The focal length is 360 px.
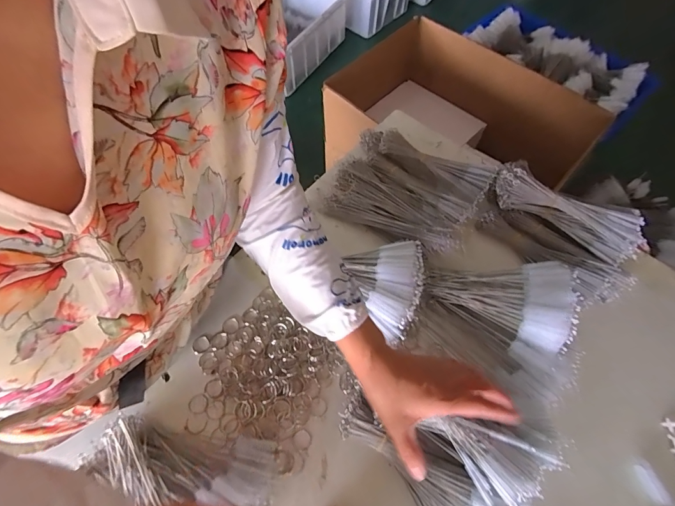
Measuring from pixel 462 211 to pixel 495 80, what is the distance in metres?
0.672

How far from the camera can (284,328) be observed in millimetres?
522

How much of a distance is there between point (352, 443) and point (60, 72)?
1.548 feet

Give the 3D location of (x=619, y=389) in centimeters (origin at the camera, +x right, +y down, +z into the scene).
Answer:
(40.1, 19.4, 50.6)

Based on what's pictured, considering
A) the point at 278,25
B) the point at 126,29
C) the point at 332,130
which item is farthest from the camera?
the point at 332,130

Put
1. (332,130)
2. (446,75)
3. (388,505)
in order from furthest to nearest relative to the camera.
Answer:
(446,75) → (332,130) → (388,505)

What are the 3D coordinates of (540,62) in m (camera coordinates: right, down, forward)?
(0.707, -0.661, 1.231)

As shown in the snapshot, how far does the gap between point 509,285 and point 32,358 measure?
0.518m

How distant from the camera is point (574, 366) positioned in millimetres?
473

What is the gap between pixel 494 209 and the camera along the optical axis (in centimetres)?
61.4

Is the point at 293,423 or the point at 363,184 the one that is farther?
the point at 363,184

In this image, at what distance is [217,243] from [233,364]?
296mm

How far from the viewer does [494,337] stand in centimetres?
50.0

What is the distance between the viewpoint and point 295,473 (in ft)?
1.467

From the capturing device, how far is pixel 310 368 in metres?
0.494

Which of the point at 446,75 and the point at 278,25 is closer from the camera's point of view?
the point at 278,25

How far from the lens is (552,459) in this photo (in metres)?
0.362

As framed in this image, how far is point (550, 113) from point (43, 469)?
112.8 centimetres

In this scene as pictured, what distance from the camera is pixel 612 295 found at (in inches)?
21.12

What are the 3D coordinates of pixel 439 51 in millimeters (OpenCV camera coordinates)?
(317, -625, 1101)

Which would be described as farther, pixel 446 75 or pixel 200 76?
pixel 446 75

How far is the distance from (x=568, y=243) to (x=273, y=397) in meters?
0.511

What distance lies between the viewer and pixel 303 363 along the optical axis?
500mm
